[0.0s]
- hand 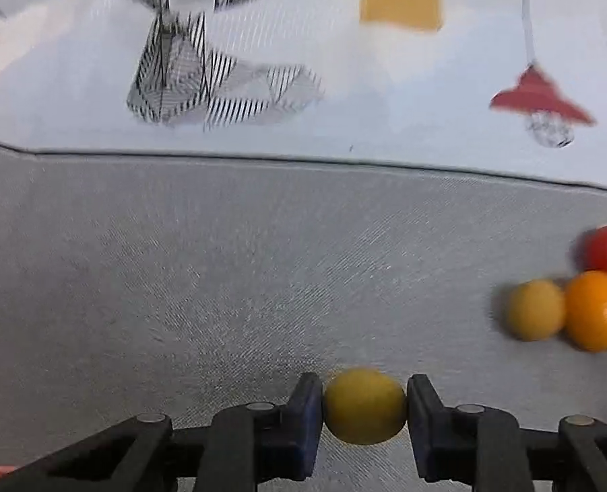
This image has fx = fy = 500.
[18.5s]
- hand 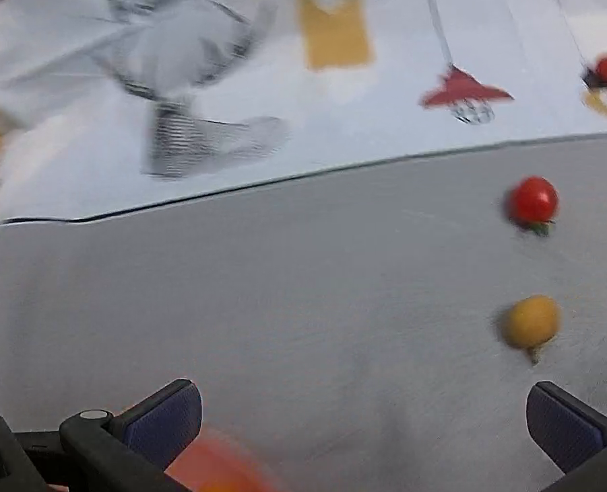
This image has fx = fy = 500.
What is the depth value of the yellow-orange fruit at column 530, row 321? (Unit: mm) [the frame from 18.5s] 253 mm
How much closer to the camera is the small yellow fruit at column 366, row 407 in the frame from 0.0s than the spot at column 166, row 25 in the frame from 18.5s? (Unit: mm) 308 mm
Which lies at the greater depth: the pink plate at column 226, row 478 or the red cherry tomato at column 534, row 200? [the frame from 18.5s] the red cherry tomato
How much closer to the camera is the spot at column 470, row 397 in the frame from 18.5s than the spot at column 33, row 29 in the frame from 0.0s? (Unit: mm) 78 mm
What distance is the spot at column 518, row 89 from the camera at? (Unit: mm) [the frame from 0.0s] 311 mm
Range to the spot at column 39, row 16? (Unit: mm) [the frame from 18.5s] 405 mm
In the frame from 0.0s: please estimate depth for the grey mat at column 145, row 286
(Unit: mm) 237 mm
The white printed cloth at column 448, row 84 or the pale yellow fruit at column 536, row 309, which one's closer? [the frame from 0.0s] the pale yellow fruit
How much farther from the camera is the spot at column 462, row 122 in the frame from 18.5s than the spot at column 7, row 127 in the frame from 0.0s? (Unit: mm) 97 mm
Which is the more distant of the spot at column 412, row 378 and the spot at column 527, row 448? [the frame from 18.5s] the spot at column 412, row 378
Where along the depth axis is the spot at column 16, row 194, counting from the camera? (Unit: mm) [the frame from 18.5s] 418 mm
